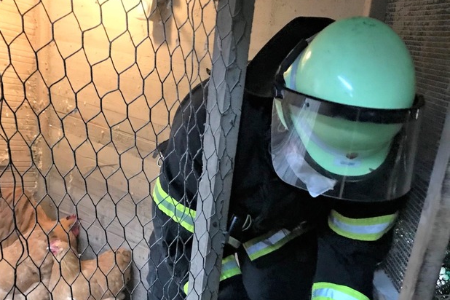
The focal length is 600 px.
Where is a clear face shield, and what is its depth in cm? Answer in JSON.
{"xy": [342, 146], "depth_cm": 111.8}
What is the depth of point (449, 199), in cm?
108.5
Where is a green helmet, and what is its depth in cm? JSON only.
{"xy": [347, 98], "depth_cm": 105.8}
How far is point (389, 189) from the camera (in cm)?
116.4
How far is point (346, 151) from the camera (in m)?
1.13
